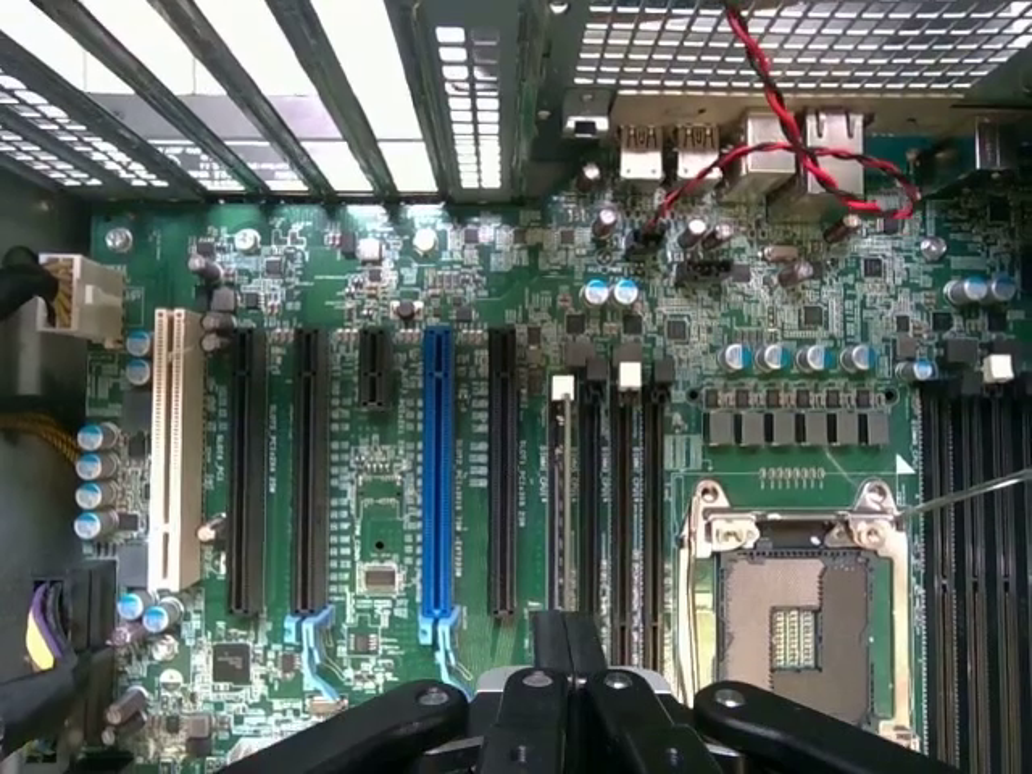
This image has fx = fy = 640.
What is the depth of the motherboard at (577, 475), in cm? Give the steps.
Physical span ~ 27.2 cm
Endpoints: (80, 491), (921, 464)
Span in the image = sqrt((921 - 80)**2 + (491 - 464)**2) = 841 px
Depth = focal length * physical span / span in the image = 640 * 27.2 / 841 = 20.7 cm
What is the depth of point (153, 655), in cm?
20.1
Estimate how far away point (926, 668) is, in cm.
20.8
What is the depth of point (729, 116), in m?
0.189
